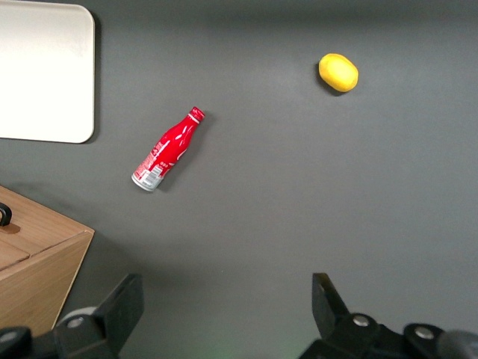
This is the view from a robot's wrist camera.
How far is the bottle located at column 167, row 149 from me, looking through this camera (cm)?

~53.5 centimeters.

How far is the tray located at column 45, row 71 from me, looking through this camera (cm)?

~57.5 centimeters.

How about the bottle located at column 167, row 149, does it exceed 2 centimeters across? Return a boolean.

True

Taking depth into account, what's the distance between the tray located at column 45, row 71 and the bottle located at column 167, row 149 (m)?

~0.307 meters.

